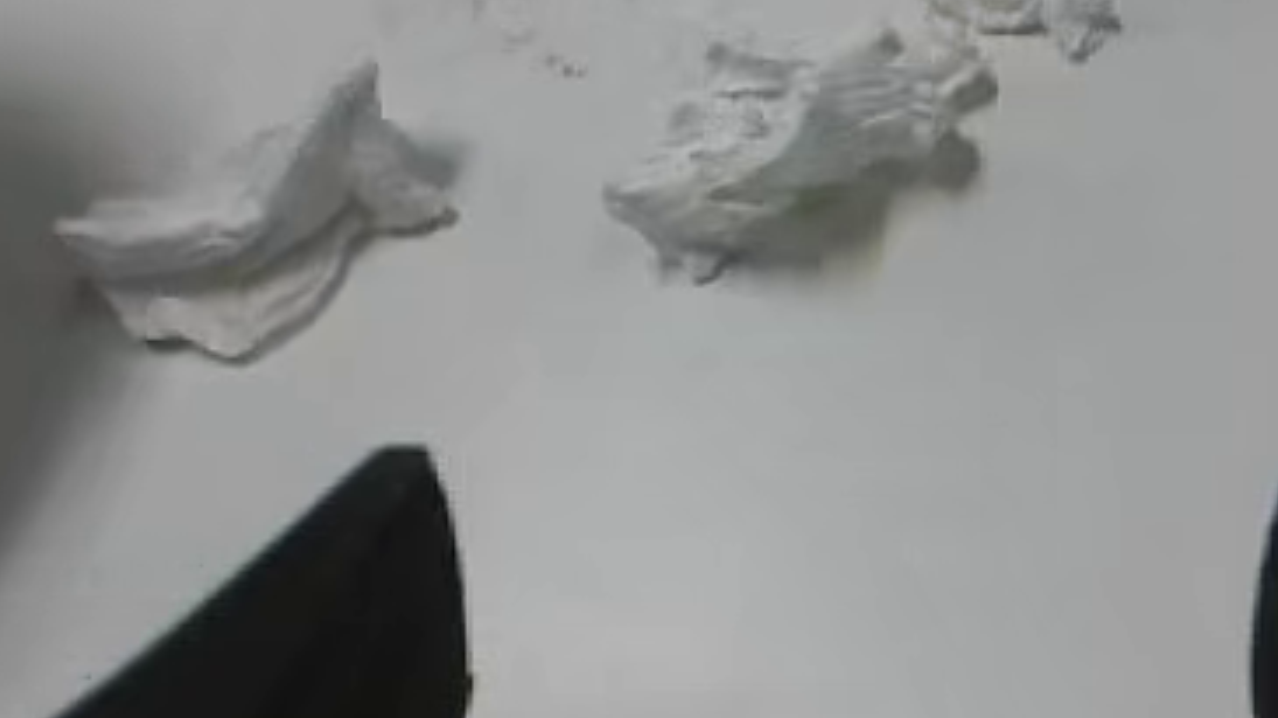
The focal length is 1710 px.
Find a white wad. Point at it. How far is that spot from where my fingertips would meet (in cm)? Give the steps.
Where the fingertips would meet: pixel (866, 583), depth ≈ 12.1 cm
White wad: pixel (218, 267), depth ≈ 35.5 cm
Ahead = object depth − fingertip depth = 35.5 − 12.1 = 23.4 cm
Right of the fingertips ≈ -13.6 cm
Down from the fingertips ≈ -1.6 cm
Total distance = √(ahead² + right² + down²) = √(23.4² + (-13.6)² + (-1.6)²) = 27.1 cm
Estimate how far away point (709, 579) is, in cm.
32.1
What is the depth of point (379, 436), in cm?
34.3
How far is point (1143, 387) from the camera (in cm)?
33.1
